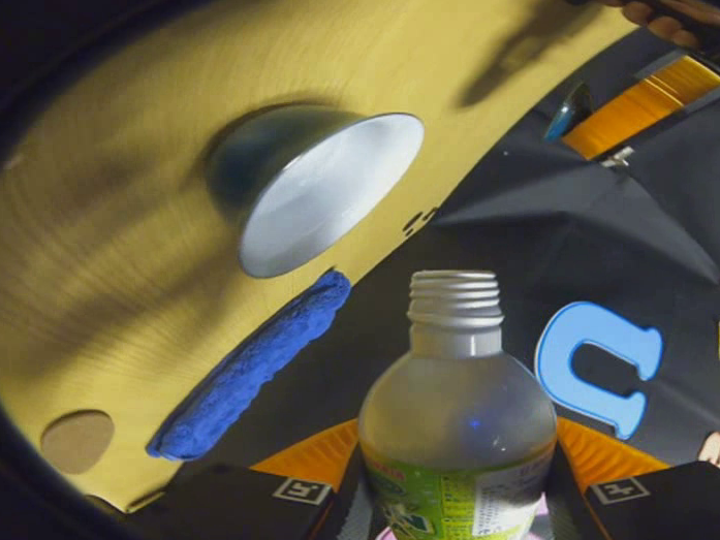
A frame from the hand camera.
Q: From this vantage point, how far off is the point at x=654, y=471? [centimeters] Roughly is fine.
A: 4
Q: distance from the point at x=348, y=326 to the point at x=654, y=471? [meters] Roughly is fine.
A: 0.54
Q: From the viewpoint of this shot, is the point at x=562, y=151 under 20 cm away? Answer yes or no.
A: No.
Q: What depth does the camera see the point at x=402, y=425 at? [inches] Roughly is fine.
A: 3
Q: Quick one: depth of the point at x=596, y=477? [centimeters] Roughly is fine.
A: 6
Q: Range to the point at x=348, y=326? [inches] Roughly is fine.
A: 22
